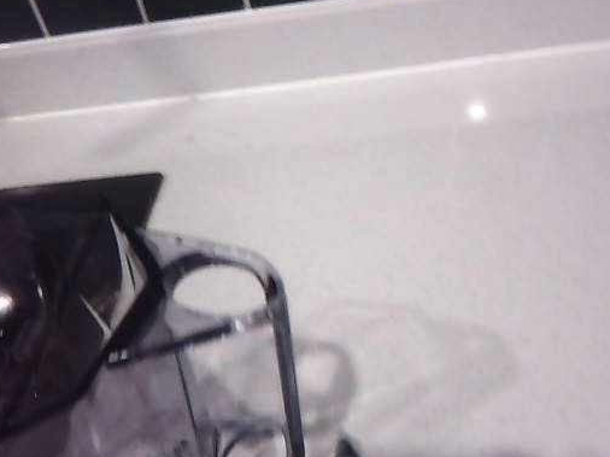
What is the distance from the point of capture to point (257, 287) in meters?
0.263

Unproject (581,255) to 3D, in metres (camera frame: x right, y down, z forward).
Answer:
(0.126, 0.012, 0.248)

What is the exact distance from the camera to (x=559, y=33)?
0.404 m

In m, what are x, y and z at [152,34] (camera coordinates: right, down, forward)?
(-0.112, -0.143, 0.411)

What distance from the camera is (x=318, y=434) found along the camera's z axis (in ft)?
0.650

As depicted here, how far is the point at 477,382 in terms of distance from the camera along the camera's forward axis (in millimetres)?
204

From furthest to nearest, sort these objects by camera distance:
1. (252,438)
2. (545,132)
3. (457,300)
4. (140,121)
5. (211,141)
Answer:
(140,121), (211,141), (545,132), (457,300), (252,438)

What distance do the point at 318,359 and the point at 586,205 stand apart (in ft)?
0.521

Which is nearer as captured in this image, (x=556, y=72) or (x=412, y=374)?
(x=412, y=374)

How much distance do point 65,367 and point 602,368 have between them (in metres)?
0.218

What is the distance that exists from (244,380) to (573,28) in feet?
1.157

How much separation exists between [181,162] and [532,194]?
0.718ft

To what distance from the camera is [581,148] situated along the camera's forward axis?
0.312 meters

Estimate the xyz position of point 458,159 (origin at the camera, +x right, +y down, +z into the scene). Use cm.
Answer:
(9.1, -4.1, 32.3)

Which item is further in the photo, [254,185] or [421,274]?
[254,185]

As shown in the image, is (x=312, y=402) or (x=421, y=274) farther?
(x=421, y=274)

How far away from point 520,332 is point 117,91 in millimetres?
352

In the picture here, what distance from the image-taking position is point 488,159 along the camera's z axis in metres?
0.319

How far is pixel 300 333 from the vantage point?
0.777 ft

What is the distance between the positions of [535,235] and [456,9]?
0.683ft

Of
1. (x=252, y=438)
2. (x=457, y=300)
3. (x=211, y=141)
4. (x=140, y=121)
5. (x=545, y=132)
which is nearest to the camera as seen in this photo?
(x=252, y=438)

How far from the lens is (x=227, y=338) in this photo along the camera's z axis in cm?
24.1

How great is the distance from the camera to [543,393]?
0.197m
